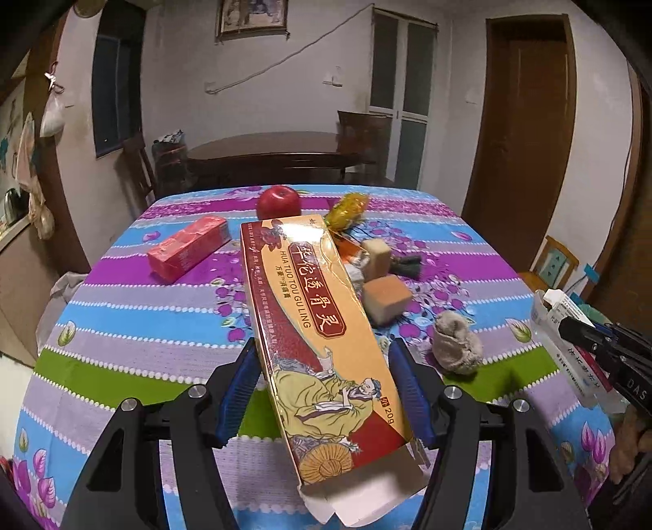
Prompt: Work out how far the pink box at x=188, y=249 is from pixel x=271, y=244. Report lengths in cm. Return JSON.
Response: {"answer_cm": 24.7}

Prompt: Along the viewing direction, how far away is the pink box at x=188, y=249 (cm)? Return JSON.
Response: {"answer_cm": 31.5}

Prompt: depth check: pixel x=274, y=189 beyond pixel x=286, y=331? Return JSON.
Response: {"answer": true}

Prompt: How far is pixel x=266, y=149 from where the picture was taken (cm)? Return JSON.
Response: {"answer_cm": 110.2}

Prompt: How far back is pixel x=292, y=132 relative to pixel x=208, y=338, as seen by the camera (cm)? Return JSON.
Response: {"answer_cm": 154.9}

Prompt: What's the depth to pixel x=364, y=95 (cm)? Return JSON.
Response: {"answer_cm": 177.8}

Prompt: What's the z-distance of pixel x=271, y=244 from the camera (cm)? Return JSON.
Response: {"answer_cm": 13.2}

